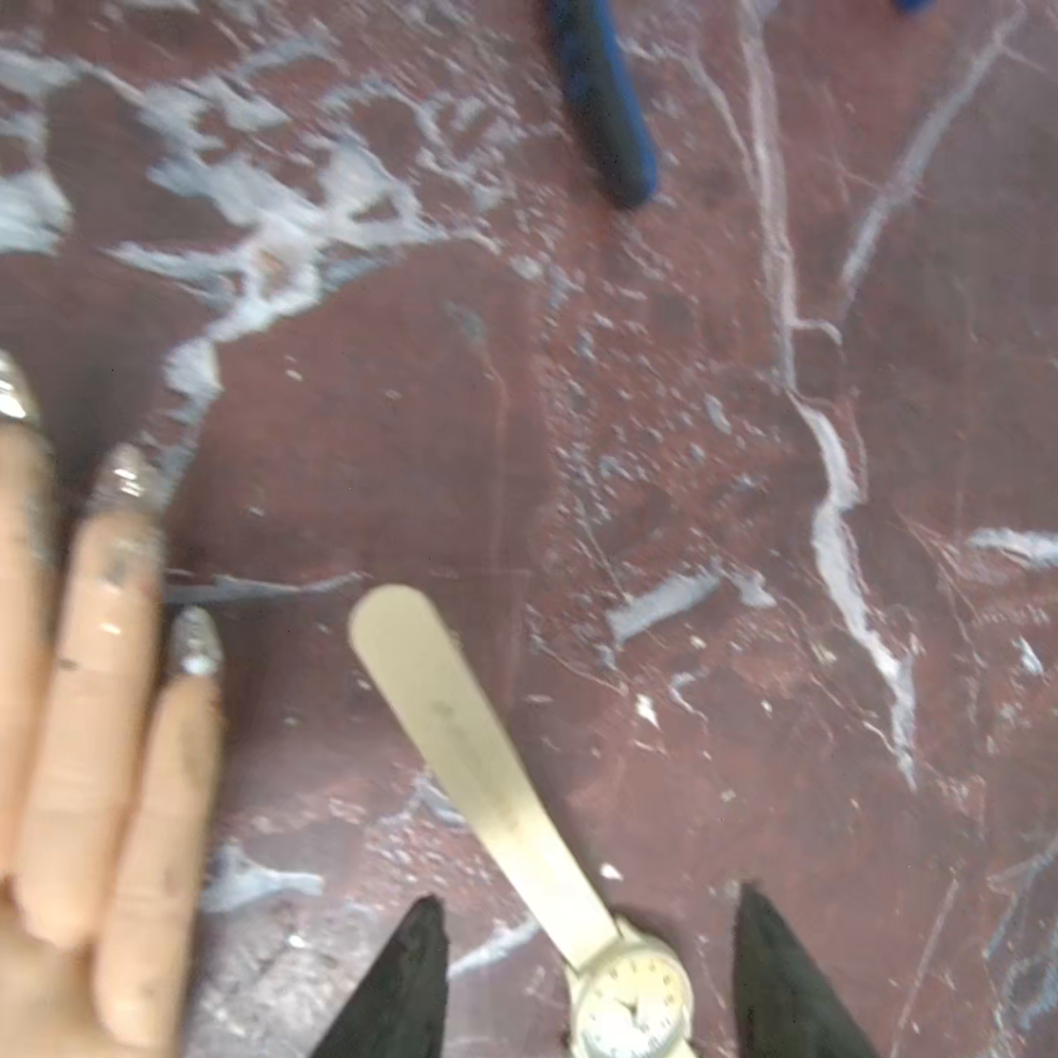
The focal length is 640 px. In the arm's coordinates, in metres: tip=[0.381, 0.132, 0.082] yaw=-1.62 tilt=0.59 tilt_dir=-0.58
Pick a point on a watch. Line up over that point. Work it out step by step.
Watch: at (631, 985)
Spot straight below the gripper: (503, 791)
Error right in the picture ≈ 0.032 m
Error up in the picture ≈ -0.048 m
Picture right, in the arm's axes = (cos(yaw), sin(yaw)) = (cos(-1.62), sin(-1.62)) = (-0.049, -0.999)
Picture up, in the arm's axes = (-sin(yaw), cos(yaw)) = (0.999, -0.049)
Move = error right · picture right + error up · picture up = 0.032 · (-0.049, -0.999) + (-0.048) · (0.999, -0.049) = (-0.050, -0.030) m
Goal = tip + move = (0.381, 0.132) + (-0.050, -0.030) = (0.331, 0.102) m
Length of the move = √((-0.050)² + (-0.030)²) = 0.058 m
Lined up before the move (within 0.02 m)? 0.058 ≥ 0.02, so no
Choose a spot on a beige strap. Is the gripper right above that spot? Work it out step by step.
Beige strap: at (402, 639)
Spot straight below the gripper: (503, 791)
Error right in the picture ≈ -0.026 m
Error up in the picture ≈ 0.035 m
Picture right, in the arm's axes = (cos(yaw), sin(yaw)) = (cos(-1.62), sin(-1.62)) = (-0.049, -0.999)
Picture up, in the arm's axes = (-sin(yaw), cos(yaw)) = (0.999, -0.049)
Move = error right · picture right + error up · picture up = -0.026 · (-0.049, -0.999) + 0.035 · (0.999, -0.049) = (0.036, 0.024) m
Goal = tip + move = (0.381, 0.132) + (0.036, 0.024) = (0.417, 0.156) m
Length of the move = √(0.036² + 0.024²) = 0.043 m
Lined up (within 0.02 m)? 0.043 ≥ 0.02, so no
